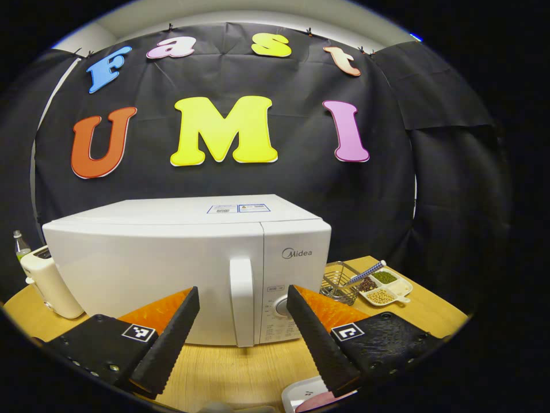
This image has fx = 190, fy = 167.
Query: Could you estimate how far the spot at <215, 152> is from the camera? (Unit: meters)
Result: About 0.525 meters
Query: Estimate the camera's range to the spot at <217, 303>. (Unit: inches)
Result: About 6.8 inches
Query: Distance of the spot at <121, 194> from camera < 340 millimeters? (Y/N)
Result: N
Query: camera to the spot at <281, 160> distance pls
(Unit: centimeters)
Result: About 58.5 centimeters
